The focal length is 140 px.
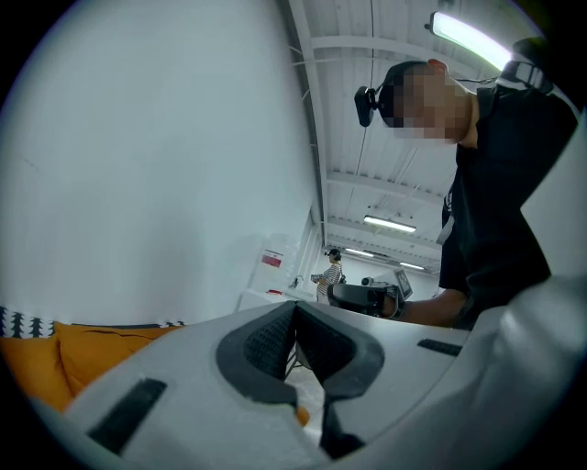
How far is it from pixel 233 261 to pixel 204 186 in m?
0.479

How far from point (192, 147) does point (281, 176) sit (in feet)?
2.759

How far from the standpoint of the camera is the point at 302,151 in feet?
5.026

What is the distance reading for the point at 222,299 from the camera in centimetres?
77.8

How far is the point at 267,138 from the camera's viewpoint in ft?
2.788

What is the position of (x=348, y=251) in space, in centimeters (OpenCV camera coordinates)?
(232.6, 75.3, 565.9)

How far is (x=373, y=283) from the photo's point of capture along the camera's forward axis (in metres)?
0.278

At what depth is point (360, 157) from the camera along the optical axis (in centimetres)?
180.7

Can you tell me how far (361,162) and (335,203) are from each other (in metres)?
1.423

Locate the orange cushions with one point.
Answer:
(55,363)

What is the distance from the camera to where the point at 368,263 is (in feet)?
17.839

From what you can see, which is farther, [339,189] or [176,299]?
[339,189]

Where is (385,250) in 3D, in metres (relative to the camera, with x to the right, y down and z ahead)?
(3.670, 0.631, 4.923)

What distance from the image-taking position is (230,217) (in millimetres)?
732

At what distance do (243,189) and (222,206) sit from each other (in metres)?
0.184

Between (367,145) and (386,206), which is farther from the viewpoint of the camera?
(386,206)

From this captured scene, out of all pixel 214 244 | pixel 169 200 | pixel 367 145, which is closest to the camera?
pixel 169 200

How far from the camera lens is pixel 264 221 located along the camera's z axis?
110.0 cm
